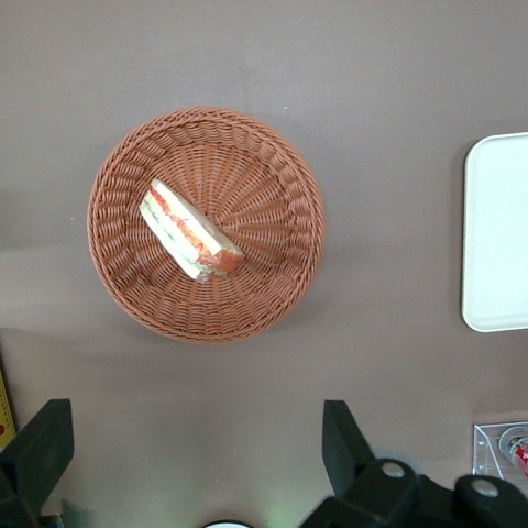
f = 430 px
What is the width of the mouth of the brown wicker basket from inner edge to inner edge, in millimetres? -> 274
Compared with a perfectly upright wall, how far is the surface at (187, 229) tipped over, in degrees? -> 47
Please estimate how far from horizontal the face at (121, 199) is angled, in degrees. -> 58
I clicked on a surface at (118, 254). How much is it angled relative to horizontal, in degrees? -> 59
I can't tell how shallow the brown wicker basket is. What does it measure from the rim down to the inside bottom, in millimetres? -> 44
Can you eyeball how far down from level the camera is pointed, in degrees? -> 77
